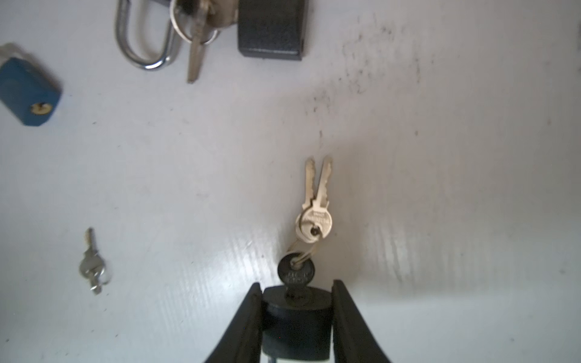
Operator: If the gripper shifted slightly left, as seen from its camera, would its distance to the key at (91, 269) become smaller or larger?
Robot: smaller
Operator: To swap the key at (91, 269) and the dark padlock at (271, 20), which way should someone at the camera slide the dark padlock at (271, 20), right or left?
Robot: left
